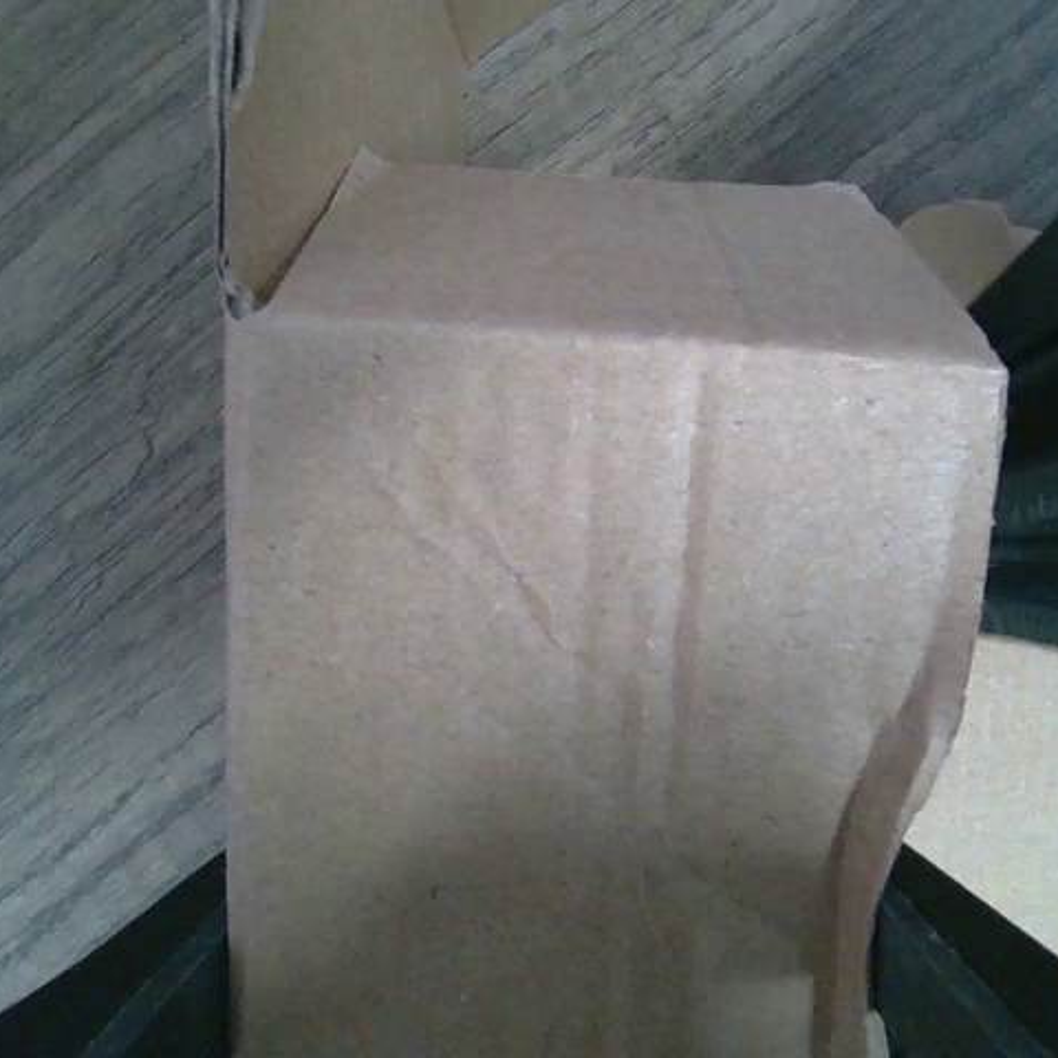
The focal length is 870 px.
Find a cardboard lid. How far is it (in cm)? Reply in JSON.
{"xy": [316, 78], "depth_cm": 7.8}
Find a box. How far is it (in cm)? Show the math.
Pixel: (609, 468)
Edge pixels: (228, 529), (988, 529)
Size in pixels = 988 - 228 = 760 px
Real size ≈ 5.7 cm
Distance from the camera = focal length × real size / size in pixels = 870 × 5.7 / 760 = 6.5 cm
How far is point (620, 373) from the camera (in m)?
0.06
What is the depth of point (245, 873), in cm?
6.4
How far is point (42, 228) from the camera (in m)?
0.16
